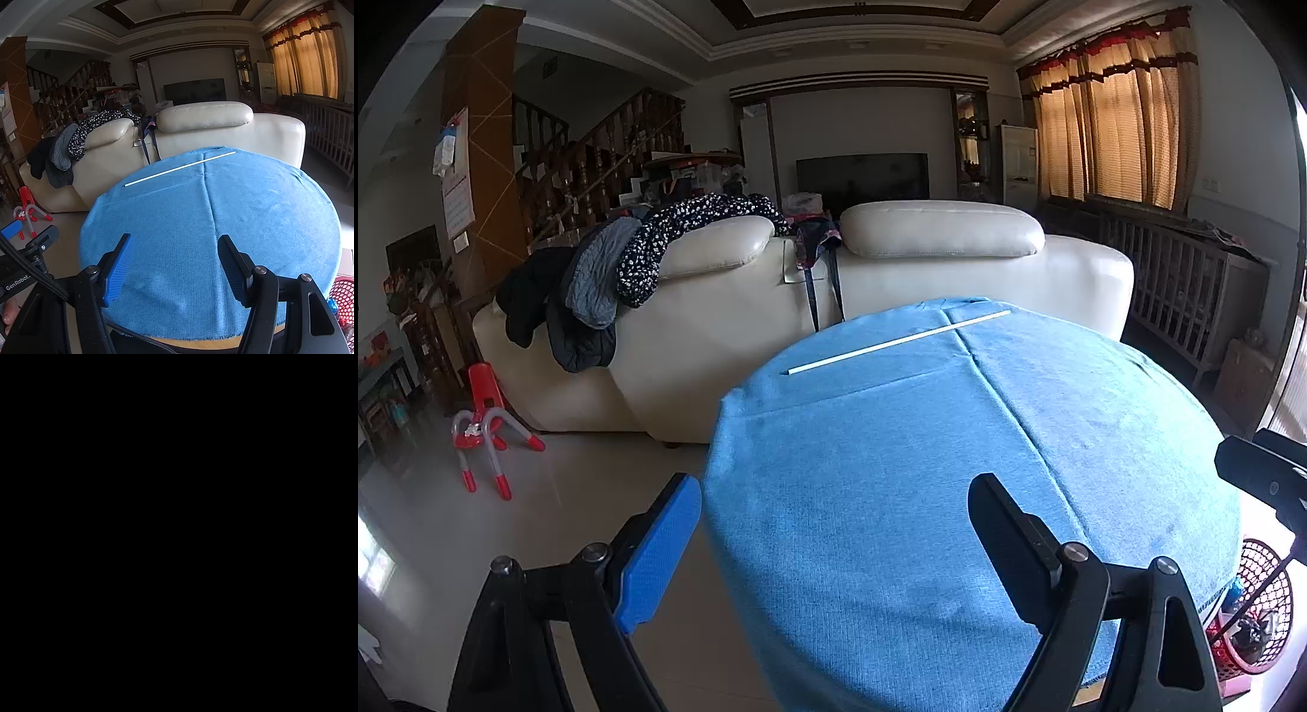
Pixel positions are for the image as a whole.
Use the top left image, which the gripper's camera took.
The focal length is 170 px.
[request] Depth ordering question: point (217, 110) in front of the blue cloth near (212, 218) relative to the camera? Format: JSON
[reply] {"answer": false}
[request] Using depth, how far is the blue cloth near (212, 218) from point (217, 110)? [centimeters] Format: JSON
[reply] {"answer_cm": 60.4}
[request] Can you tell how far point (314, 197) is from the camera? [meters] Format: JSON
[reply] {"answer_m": 0.434}
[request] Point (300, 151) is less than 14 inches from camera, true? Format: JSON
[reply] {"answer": false}
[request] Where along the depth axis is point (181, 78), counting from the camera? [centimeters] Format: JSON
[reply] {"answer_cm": 425.2}
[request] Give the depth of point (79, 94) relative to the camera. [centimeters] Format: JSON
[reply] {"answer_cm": 288.3}
